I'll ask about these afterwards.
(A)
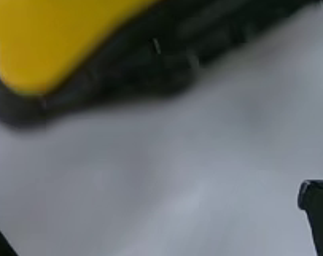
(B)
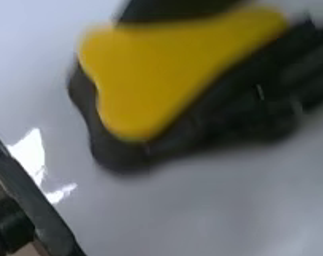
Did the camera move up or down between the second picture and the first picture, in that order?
Down.
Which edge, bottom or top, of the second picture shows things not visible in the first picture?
Top.
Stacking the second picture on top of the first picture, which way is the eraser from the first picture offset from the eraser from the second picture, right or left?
Left.
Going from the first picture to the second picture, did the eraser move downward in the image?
Yes.
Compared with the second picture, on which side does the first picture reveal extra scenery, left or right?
Right.
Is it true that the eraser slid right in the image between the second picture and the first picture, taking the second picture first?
No.
